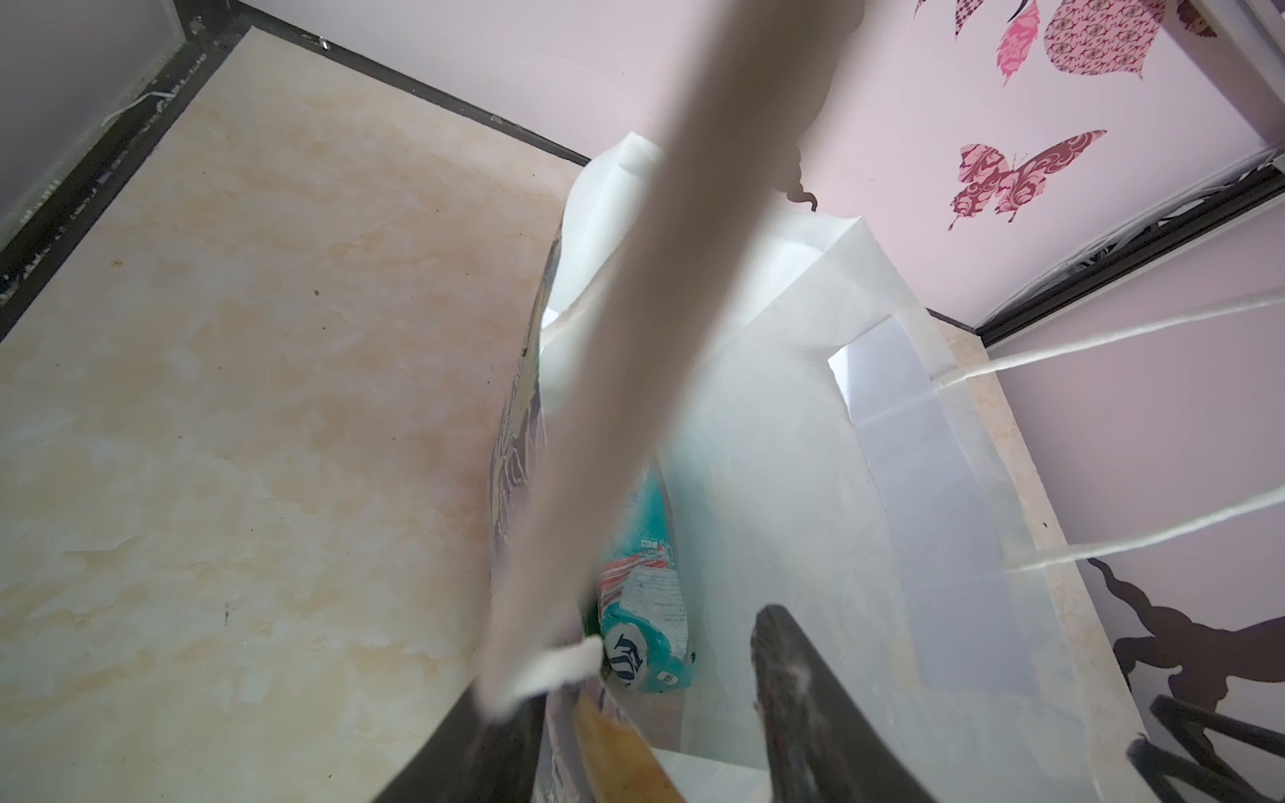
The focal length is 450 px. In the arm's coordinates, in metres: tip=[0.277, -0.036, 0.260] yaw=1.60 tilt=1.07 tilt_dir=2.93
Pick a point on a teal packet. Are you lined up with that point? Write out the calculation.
Teal packet: pixel (640, 592)
Spot straight below the gripper: (485, 670)
Offset right in the image ≈ 0.074 m
Offset up in the image ≈ 0.037 m
Image right, in the arm's axes = (cos(yaw), sin(yaw)) = (cos(1.60), sin(1.60)) = (-0.029, 1.000)
Image up, in the arm's axes = (-sin(yaw), cos(yaw)) = (-1.000, -0.029)
Move = offset right * image right + offset up * image up = 0.074 * (-0.029, 1.000) + 0.037 * (-1.000, -0.029) = (-0.039, 0.073) m
Target = tip + move = (0.277, -0.036) + (-0.039, 0.073) = (0.238, 0.037) m
Length of the move = sqrt((-0.039)^2 + 0.073^2) = 0.083 m
Lined up (within 0.02 m)? 0.083 >= 0.02, so no
